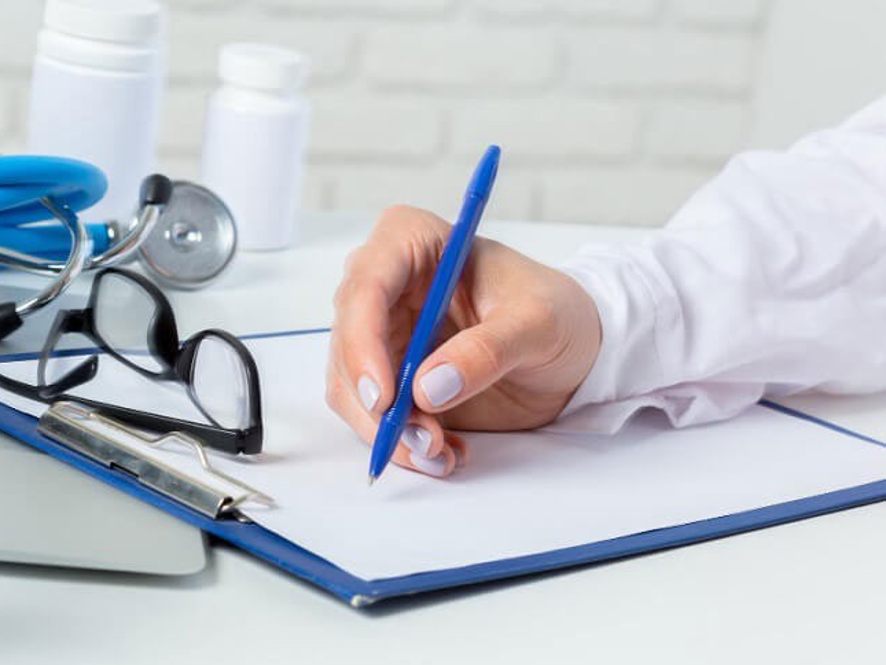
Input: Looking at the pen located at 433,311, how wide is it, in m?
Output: 0.009 meters
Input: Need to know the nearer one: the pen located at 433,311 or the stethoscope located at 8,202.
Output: the pen
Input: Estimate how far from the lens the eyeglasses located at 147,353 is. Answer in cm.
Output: 98.2 centimeters
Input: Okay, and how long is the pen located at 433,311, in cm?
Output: 15.2 centimeters
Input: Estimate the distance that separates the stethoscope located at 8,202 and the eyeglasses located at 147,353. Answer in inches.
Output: 5.9 inches
